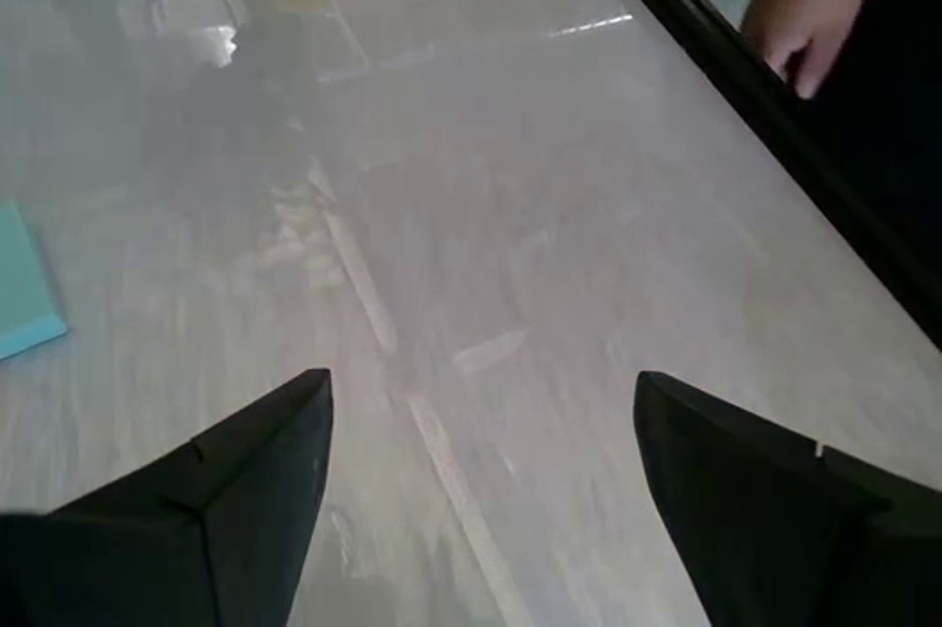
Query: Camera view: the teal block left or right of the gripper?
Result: left
